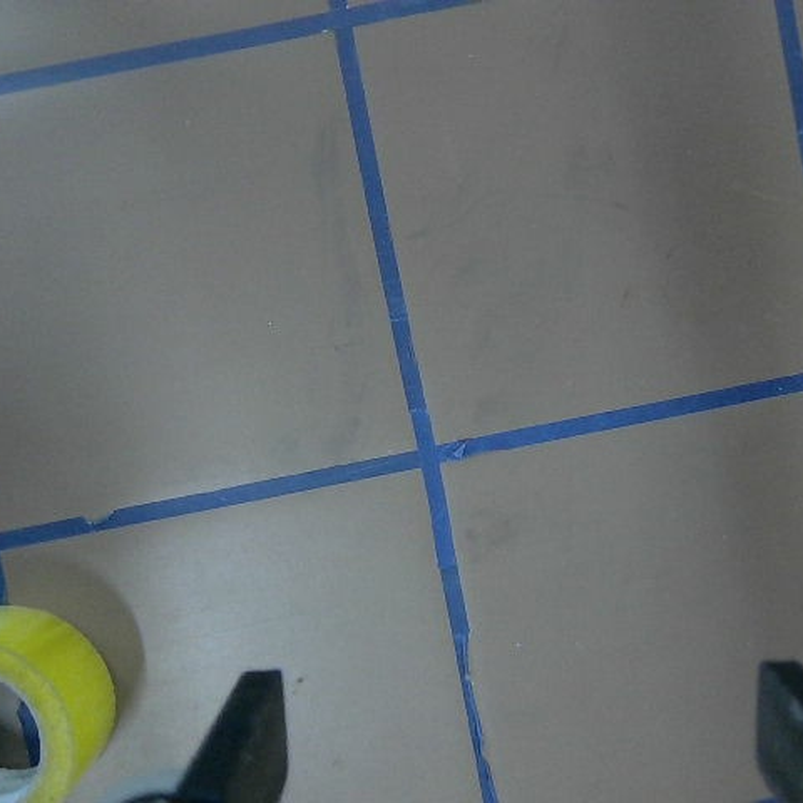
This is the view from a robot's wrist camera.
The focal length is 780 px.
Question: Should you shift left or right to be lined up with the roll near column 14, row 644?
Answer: Left.

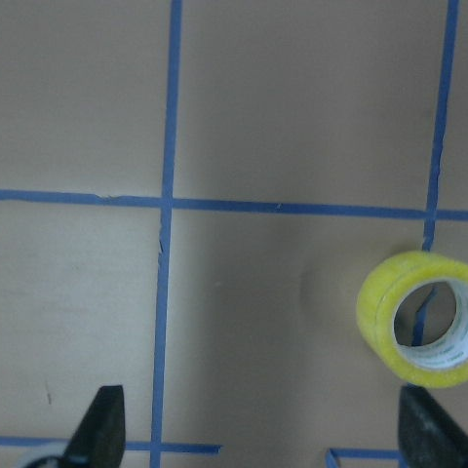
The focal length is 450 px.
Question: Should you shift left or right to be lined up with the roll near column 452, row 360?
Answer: Right.

